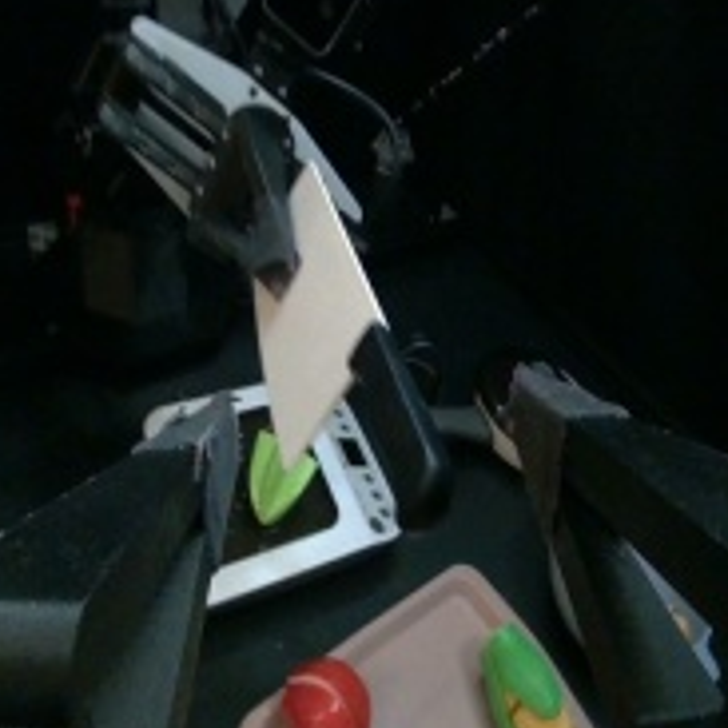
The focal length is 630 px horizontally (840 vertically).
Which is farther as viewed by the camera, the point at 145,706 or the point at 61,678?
the point at 145,706

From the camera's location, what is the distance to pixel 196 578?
0.12 meters

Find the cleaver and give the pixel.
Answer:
(316, 332)

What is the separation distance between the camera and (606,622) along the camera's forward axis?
0.368 feet

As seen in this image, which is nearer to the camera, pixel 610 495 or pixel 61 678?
pixel 61 678

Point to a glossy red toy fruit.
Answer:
[324,714]

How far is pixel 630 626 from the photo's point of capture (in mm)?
111

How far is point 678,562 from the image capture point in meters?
0.09

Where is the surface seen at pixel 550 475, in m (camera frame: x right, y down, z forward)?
(0.038, 0.017, 0.129)

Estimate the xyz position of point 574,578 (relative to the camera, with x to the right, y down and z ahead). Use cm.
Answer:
(4.0, 3.1, 12.2)

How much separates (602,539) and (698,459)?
2.6 cm

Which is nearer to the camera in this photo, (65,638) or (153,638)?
(65,638)

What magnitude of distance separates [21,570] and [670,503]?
8.7 centimetres

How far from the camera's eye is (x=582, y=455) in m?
0.11

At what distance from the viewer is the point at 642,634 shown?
111mm

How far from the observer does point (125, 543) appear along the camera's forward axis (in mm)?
85

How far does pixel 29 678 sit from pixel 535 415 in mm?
100

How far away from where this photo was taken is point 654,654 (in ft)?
0.36
